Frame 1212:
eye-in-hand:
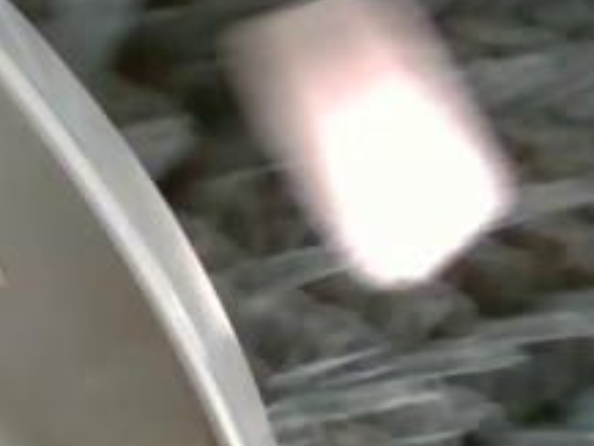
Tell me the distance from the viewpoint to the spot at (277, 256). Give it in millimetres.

392 millimetres

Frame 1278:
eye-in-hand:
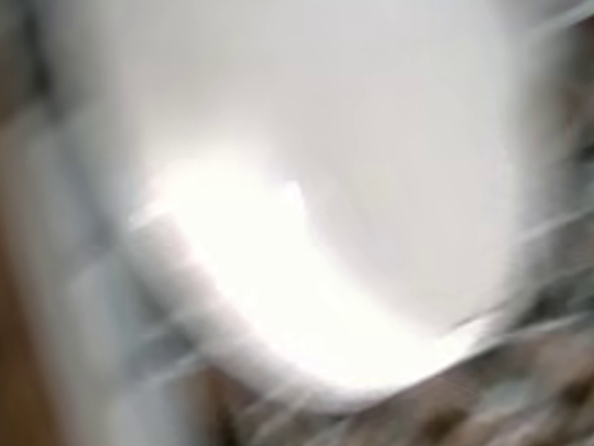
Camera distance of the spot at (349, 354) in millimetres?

206 millimetres

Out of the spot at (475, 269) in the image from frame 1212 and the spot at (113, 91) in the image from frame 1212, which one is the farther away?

The spot at (475, 269) in the image from frame 1212

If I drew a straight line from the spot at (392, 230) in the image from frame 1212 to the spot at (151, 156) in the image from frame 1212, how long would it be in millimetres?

117 millimetres

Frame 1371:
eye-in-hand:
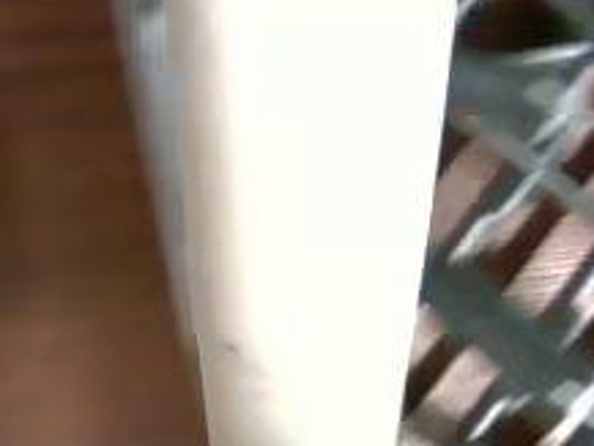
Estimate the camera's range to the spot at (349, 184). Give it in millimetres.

79 millimetres

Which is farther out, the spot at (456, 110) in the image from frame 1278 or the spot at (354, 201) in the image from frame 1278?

The spot at (456, 110) in the image from frame 1278

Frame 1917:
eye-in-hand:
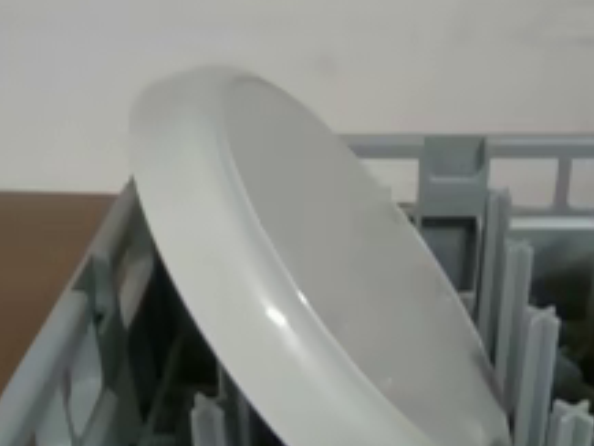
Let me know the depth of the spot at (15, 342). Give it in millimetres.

473 millimetres

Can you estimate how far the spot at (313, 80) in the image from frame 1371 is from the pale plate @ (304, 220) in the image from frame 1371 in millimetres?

12 millimetres

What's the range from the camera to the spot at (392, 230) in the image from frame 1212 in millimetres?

318 millimetres

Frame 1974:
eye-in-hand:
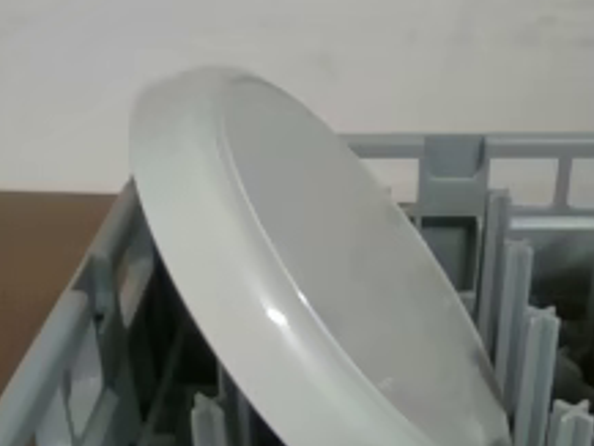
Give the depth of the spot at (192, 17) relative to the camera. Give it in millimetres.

601 millimetres

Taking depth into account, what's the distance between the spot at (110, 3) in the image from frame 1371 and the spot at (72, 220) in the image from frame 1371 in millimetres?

54 millimetres

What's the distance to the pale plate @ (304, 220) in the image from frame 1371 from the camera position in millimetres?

80 millimetres

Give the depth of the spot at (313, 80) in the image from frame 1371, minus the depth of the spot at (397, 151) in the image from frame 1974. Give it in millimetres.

-387 millimetres

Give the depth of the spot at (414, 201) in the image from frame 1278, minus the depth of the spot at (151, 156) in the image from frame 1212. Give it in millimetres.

-158 millimetres

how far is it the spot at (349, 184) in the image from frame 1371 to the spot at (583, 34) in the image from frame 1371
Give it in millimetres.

165 millimetres

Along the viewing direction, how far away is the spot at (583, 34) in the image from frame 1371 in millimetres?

224 millimetres

